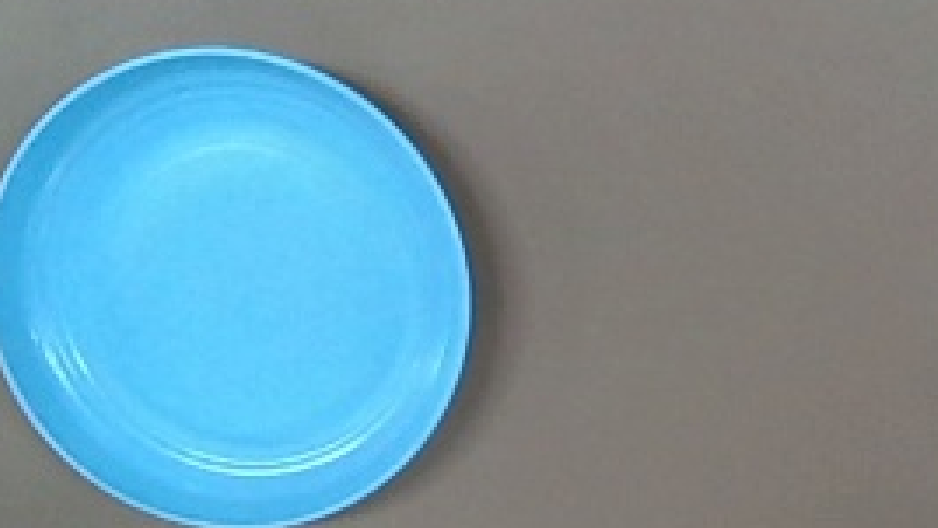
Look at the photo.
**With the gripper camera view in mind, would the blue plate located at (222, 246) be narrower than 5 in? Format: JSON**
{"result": false}

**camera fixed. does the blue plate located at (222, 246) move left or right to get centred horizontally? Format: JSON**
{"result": "right"}

